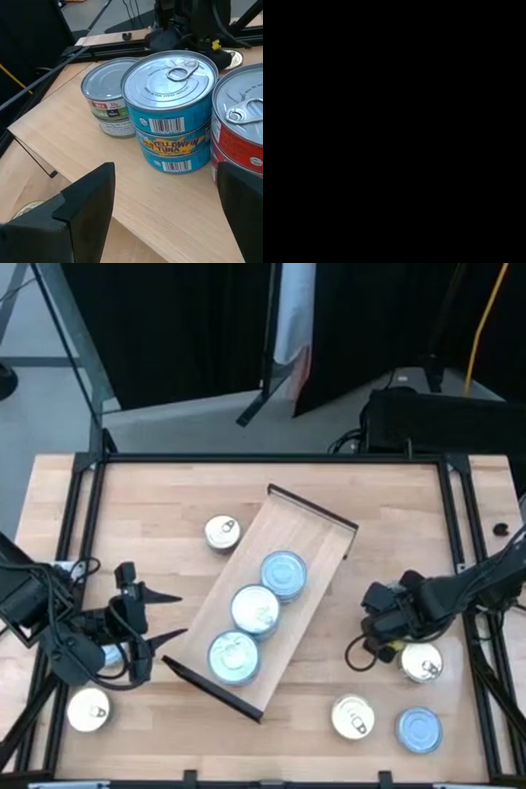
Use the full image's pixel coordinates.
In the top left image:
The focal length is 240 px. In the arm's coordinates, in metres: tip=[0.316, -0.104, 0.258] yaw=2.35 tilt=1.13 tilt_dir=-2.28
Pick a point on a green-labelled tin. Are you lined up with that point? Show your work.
Green-labelled tin: pixel (111, 98)
Spot straight below the gripper: (180, 261)
Offset right in the image ~ -0.054 m
Offset up in the image ~ 0.142 m
Image right, in the arm's axes = (cos(yaw), sin(yaw)) = (cos(2.35), sin(2.35)) = (-0.703, 0.711)
Image up, in the arm's axes = (-sin(yaw), cos(yaw)) = (-0.711, -0.703)
Move = offset right * image right + offset up * image up = -0.054 * (-0.703, 0.711) + 0.142 * (-0.711, -0.703) = (-0.063, -0.138) m
Goal = tip + move = (0.316, -0.104) + (-0.063, -0.138) = (0.253, -0.242) m
Length of the move = sqrt((-0.063)**2 + (-0.138)**2) = 0.152 m
Lined up (within 0.02 m)? 0.152 >= 0.02, so no
